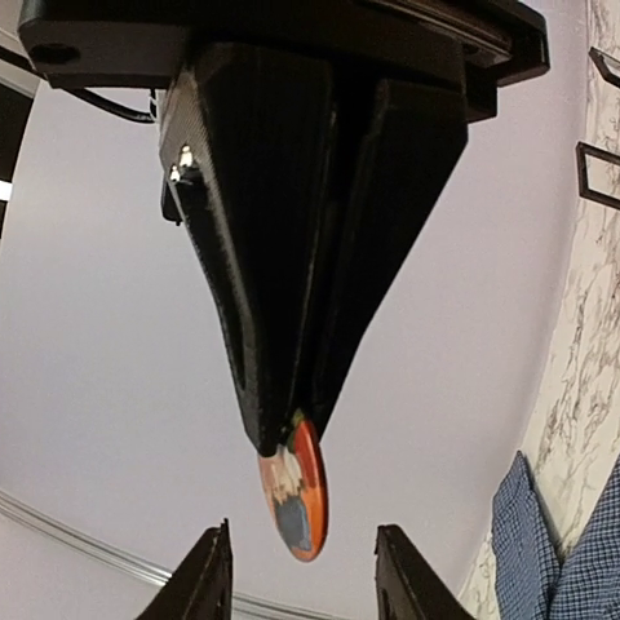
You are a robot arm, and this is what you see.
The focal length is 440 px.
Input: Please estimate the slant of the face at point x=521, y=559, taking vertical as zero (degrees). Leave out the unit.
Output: 77
